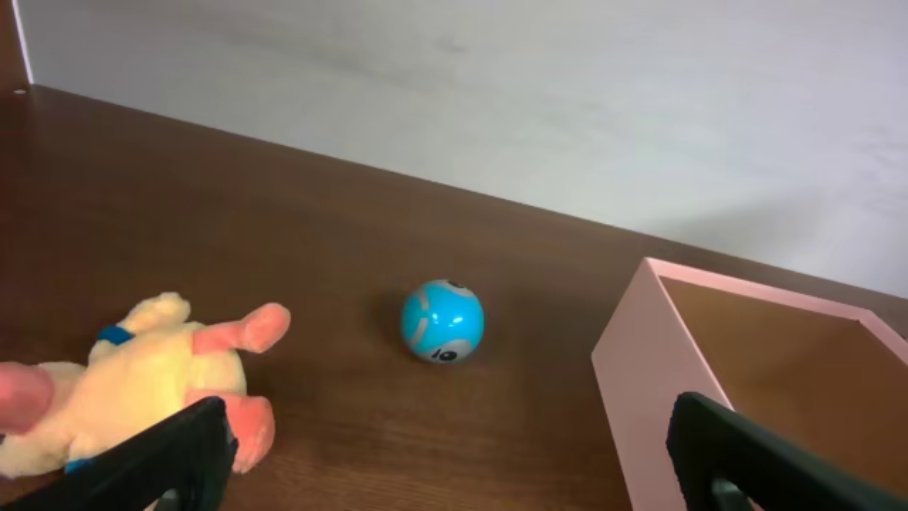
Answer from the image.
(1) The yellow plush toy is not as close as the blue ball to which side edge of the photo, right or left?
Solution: right
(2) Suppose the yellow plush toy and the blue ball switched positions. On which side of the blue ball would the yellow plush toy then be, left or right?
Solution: right
